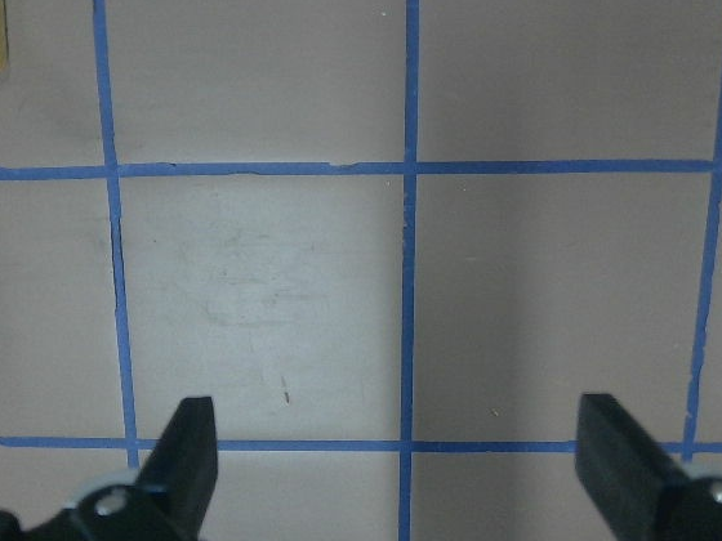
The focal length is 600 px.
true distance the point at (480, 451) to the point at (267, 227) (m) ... 0.262
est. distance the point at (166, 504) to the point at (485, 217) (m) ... 0.401
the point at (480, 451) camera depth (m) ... 0.520
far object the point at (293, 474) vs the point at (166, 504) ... point at (293, 474)
